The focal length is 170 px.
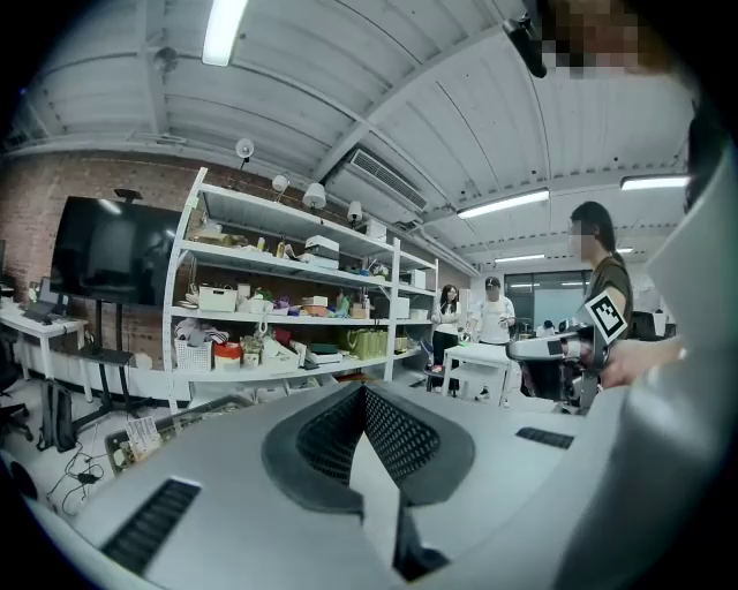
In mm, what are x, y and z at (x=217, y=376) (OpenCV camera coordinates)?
(-952, 527, 873)

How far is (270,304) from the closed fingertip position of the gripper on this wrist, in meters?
1.280

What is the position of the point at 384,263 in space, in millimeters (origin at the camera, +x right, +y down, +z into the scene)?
(311, -490, 2617)

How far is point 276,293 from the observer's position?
172.0 cm

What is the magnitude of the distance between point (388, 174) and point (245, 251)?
1.678 meters

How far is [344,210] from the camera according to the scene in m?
2.290

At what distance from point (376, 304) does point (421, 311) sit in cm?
67.2

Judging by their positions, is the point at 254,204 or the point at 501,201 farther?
the point at 501,201

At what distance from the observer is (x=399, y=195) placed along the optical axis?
6.566 feet

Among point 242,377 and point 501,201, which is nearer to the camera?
point 242,377

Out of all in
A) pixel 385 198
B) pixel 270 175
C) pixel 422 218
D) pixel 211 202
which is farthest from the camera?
pixel 422 218

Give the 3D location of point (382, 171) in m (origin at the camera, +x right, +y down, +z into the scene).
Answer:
(0.201, -1.376, 1.681)

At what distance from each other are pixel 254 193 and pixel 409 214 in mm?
2062

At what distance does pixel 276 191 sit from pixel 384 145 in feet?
4.328

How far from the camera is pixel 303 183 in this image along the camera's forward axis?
1771 millimetres

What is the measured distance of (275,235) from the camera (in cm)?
167.8

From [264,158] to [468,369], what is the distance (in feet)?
10.978

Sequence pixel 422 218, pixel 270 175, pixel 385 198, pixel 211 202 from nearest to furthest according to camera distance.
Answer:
1. pixel 211 202
2. pixel 270 175
3. pixel 385 198
4. pixel 422 218

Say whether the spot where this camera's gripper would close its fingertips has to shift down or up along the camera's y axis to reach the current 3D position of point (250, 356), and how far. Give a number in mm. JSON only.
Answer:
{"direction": "down", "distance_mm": 401}

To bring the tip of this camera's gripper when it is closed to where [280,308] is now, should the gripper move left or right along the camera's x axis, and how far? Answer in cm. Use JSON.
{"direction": "left", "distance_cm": 63.3}

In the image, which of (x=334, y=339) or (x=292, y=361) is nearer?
(x=292, y=361)

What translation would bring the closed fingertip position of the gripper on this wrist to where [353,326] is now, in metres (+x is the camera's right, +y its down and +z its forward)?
(-0.134, 0.318, 1.928)

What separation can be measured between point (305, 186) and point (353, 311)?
5.208 ft

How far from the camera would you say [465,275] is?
5339mm

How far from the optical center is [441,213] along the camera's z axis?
2.662m

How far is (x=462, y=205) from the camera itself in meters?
2.342

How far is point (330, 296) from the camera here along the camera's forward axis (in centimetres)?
213.1
